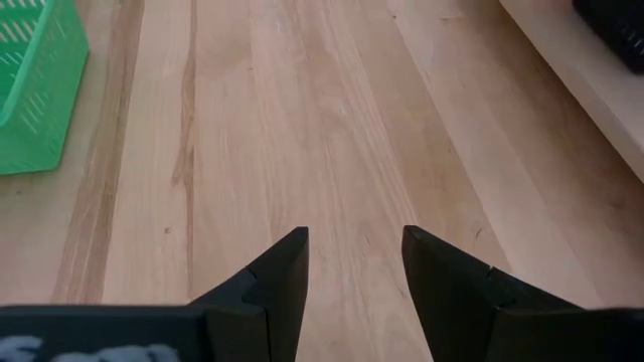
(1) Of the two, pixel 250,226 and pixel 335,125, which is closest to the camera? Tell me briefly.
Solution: Should be pixel 250,226.
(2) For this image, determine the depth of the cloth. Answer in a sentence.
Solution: No cloth in view, so I can't say.
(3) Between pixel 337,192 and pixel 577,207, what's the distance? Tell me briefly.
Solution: Roughly 165 millimeters.
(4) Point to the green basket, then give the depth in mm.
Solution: 35,84, 192 millimeters
